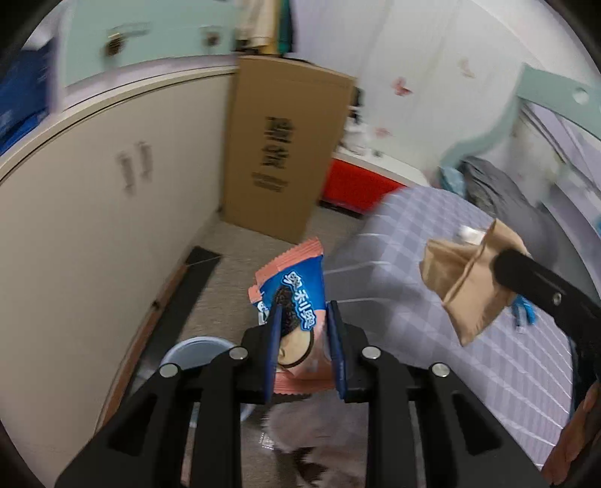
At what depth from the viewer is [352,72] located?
108.3 cm

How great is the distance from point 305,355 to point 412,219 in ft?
0.815

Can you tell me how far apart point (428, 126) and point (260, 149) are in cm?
113.5

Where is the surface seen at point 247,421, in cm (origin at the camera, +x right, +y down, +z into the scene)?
(-17.9, 56.7, 59.9)

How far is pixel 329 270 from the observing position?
283mm

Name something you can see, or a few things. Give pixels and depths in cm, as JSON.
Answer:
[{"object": "brown bag", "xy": [470, 285], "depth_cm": 8.2}, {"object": "pale blue bin", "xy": [195, 347], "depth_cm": 53.9}, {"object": "tall cardboard box", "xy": [282, 150], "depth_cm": 85.3}]

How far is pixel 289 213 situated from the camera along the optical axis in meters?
1.071

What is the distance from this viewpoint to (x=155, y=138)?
1.523 feet

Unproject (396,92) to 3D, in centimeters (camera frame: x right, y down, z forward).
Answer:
(59.1, -99.0, 110.9)

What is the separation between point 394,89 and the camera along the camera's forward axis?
3.604 ft

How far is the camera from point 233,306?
881 millimetres

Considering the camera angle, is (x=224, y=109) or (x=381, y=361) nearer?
(x=381, y=361)

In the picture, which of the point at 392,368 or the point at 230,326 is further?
the point at 230,326

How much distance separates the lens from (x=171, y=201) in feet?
2.197

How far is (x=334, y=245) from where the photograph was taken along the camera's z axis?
1.256 meters

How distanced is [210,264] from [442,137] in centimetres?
161.3

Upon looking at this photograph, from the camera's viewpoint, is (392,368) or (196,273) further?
(196,273)

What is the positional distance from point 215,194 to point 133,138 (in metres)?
0.644
